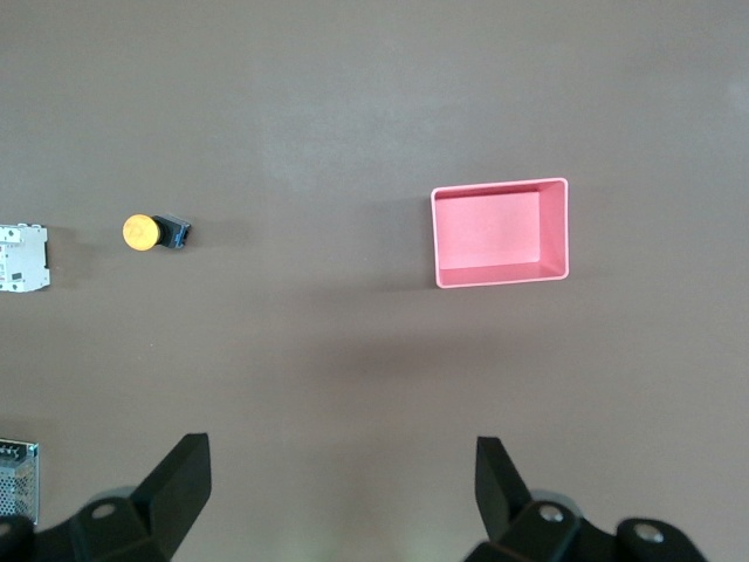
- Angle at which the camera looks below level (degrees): 80
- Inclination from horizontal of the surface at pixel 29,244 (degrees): 87
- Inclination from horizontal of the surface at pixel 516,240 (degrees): 1
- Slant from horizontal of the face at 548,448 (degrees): 0
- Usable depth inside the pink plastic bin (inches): 2.6
